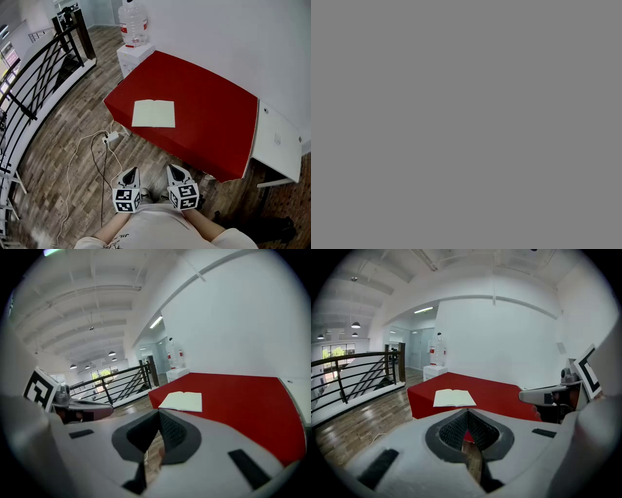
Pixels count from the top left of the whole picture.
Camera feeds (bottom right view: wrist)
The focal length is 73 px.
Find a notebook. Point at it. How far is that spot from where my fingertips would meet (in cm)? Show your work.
Where the fingertips would meet: at (471, 407), depth ≈ 11.0 cm
Notebook: at (452, 398), depth ≈ 53.6 cm
Forward = object depth − fingertip depth = 53.6 − 11.0 = 42.6 cm
Right of the fingertips ≈ -10.8 cm
Down from the fingertips ≈ 14.1 cm
Straight-line distance = √(forward² + right² + down²) = √(42.6² + (-10.8)² + 14.1²) = 46.2 cm
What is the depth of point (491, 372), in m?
1.106
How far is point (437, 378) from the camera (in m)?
0.915
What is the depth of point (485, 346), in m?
1.066
